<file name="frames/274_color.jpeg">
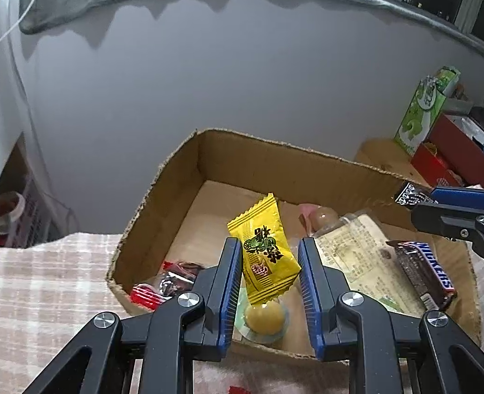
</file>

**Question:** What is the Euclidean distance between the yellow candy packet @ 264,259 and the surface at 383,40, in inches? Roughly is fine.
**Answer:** 28 inches

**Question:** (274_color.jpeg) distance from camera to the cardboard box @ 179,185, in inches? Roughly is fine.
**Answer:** 10 inches

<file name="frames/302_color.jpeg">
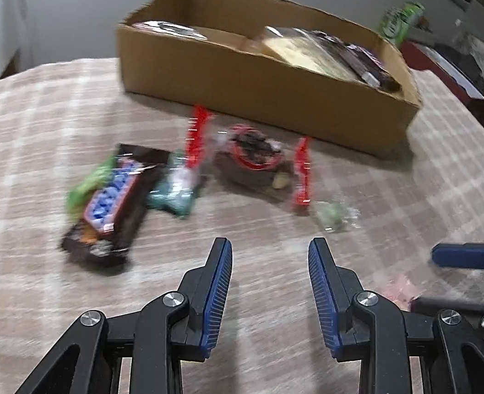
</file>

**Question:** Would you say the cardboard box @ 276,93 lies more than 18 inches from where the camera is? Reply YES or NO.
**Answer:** NO

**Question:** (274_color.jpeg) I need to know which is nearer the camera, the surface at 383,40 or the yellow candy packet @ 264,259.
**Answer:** The yellow candy packet @ 264,259

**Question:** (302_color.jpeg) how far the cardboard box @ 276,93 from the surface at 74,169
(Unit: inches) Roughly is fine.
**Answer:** 6 inches

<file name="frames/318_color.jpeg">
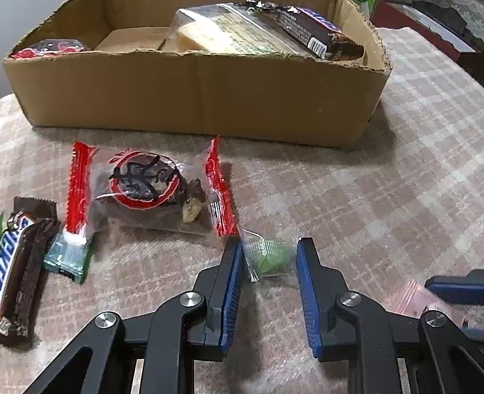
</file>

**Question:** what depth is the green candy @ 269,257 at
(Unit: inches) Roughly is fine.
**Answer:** 5 inches

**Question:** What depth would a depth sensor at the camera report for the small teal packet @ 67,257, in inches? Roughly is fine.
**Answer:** 5 inches

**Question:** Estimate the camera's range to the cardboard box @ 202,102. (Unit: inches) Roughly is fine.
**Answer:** 6 inches

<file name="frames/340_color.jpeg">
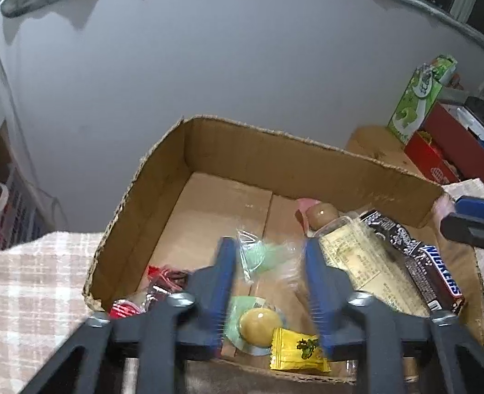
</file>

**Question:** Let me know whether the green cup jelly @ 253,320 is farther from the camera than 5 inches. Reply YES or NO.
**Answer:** YES

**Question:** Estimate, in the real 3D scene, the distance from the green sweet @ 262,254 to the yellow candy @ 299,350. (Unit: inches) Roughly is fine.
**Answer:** 3 inches

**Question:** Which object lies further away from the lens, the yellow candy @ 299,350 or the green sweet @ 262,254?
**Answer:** The green sweet

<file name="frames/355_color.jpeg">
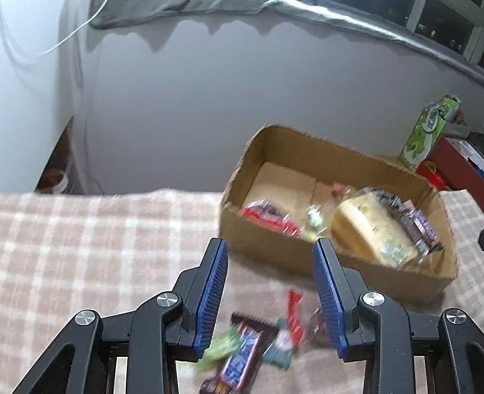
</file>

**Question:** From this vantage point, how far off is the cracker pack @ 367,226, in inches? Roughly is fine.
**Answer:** 11 inches

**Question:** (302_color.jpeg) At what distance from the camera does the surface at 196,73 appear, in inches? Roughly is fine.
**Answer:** 8 inches

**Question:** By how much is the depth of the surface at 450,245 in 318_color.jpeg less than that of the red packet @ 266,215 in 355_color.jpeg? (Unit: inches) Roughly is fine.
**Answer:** 5 inches

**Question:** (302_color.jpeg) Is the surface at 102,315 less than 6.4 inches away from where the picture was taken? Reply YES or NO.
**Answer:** YES

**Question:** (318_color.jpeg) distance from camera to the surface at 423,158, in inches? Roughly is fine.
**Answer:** 7 inches

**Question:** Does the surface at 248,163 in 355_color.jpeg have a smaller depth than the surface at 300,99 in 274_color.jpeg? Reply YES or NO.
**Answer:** YES

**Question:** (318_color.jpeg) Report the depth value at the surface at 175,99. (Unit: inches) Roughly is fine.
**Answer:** 6 inches

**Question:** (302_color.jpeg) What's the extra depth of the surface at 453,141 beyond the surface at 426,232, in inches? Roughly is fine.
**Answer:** 4 inches

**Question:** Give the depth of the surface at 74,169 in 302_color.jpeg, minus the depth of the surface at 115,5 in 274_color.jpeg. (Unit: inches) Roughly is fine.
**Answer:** -9 inches

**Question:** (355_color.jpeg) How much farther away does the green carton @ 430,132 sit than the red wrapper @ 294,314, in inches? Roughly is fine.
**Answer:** 23 inches

